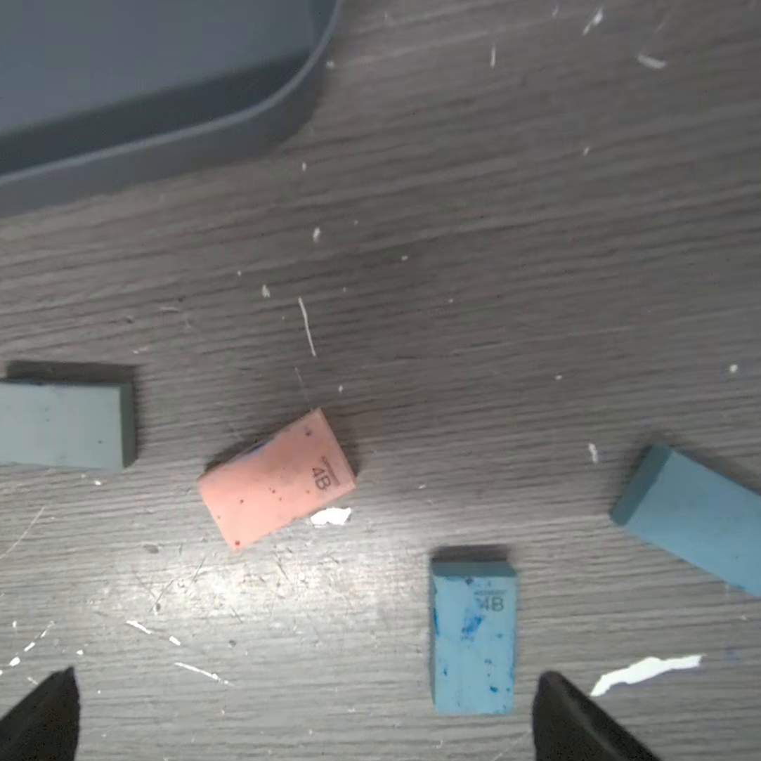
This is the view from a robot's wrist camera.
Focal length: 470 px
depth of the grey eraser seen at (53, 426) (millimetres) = 148
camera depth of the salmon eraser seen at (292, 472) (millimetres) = 142
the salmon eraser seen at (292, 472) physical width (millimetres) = 24
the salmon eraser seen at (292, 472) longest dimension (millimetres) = 44
